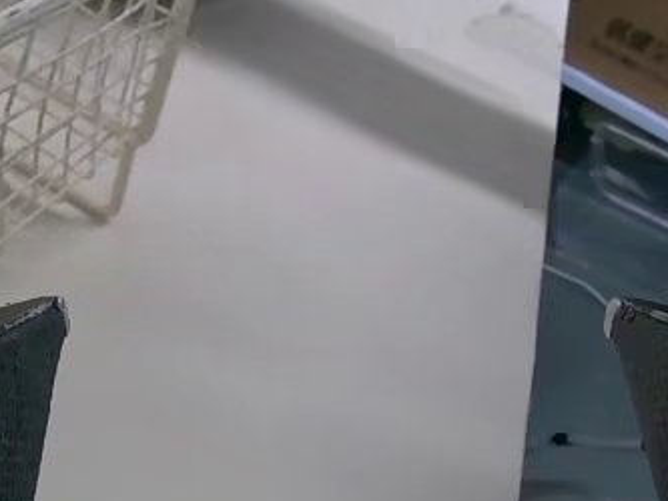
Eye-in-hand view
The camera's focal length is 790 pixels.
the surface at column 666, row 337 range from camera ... 9 cm.
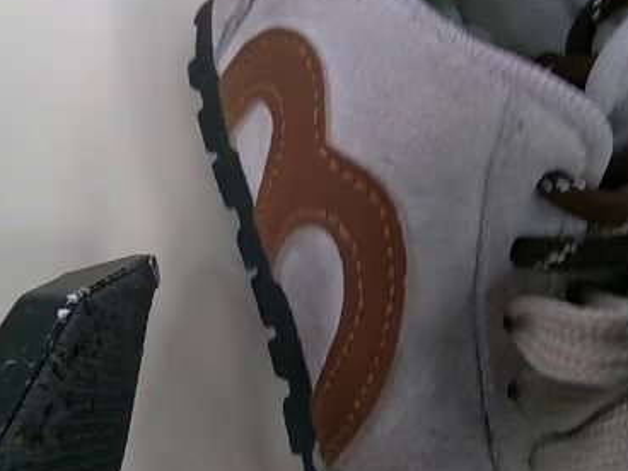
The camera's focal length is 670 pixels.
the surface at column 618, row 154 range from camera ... 9 cm.
